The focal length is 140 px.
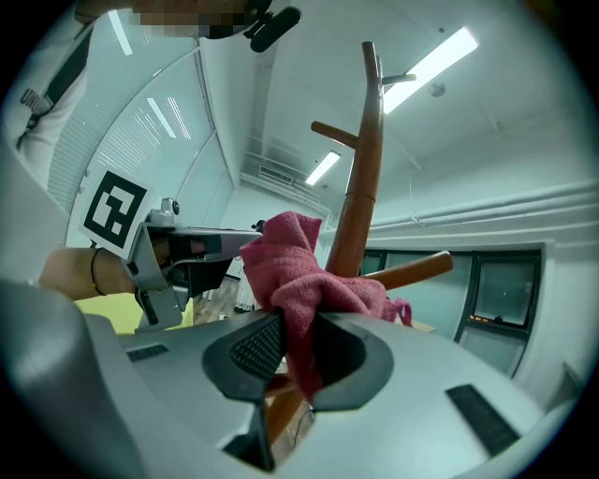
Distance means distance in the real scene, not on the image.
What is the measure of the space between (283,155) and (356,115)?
1.756 metres

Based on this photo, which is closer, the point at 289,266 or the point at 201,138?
the point at 289,266

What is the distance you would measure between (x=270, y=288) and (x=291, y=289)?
0.024 m

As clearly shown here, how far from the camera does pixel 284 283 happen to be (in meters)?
0.106

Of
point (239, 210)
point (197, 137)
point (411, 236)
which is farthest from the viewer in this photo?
point (239, 210)

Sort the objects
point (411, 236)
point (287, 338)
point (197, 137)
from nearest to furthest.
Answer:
point (287, 338)
point (197, 137)
point (411, 236)

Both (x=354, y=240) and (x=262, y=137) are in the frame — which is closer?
(x=354, y=240)

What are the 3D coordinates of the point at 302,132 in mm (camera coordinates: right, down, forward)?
(39, -1864, 2117)

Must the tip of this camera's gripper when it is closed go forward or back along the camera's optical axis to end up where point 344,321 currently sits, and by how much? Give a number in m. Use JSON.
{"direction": "back", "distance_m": 0.032}

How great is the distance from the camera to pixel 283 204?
12.527 feet

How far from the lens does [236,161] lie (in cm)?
248.5

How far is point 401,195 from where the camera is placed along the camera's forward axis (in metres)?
2.168

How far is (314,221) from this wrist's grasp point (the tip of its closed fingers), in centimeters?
7.3

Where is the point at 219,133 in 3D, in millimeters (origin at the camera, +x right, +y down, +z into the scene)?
(-1149, -1511, 1569)

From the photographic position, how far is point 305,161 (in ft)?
9.242

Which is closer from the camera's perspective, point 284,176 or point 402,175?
point 402,175

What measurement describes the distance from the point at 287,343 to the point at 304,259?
2.57 inches

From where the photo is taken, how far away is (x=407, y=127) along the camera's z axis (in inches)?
52.37

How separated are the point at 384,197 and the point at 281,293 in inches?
126.12

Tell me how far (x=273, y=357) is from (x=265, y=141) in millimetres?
3312

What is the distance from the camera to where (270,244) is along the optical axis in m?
0.118

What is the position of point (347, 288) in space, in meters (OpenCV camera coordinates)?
(0.034, 0.036, 0.097)

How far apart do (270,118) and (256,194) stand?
1.955 m

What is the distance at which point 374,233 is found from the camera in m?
2.387

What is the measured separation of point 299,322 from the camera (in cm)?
8.9

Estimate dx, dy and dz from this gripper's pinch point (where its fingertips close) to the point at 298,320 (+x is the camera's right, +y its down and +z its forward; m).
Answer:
(0.005, 0.002, -0.018)

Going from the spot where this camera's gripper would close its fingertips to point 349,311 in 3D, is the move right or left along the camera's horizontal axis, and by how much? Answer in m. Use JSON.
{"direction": "right", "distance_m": 0.042}
